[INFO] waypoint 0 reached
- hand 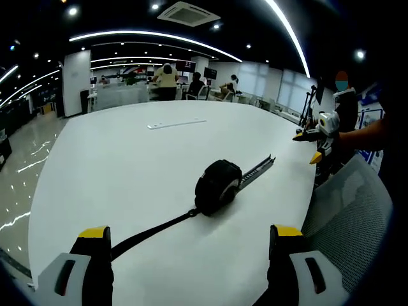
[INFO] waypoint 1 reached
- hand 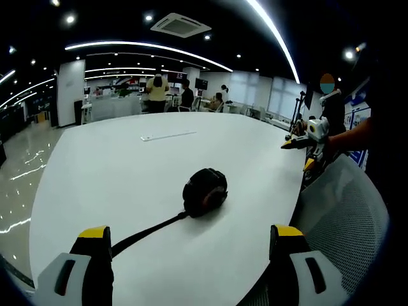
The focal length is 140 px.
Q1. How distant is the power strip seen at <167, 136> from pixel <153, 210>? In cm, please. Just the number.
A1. 42.4

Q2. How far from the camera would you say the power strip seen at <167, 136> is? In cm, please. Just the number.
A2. 60.5

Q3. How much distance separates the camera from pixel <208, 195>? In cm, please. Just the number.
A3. 22.7

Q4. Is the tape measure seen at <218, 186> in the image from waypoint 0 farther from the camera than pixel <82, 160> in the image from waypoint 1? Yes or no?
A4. No

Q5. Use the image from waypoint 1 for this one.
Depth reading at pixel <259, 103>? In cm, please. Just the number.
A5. 531.3

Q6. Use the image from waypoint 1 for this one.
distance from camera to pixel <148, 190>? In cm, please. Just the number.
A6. 28.7

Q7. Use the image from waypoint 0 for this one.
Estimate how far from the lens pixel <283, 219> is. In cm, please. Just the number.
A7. 21.5

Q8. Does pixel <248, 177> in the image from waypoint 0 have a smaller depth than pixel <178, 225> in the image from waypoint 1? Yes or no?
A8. No

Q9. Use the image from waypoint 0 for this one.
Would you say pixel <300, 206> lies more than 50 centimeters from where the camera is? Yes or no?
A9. No

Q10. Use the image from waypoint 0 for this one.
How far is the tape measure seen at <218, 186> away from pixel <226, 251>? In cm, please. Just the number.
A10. 10.3

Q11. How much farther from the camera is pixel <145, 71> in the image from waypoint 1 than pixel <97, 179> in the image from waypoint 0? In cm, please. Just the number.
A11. 514.6

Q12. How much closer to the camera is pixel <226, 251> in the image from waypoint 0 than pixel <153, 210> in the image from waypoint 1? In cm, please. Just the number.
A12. 7.6

